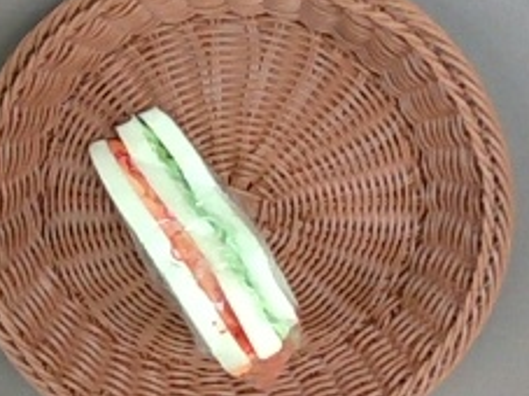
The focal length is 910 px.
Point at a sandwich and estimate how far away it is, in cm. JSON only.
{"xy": [203, 248], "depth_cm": 45.1}
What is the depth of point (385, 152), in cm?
50.4
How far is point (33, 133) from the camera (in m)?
0.496
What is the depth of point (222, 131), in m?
0.500
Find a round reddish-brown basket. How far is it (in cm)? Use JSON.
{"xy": [329, 101], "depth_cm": 49.5}
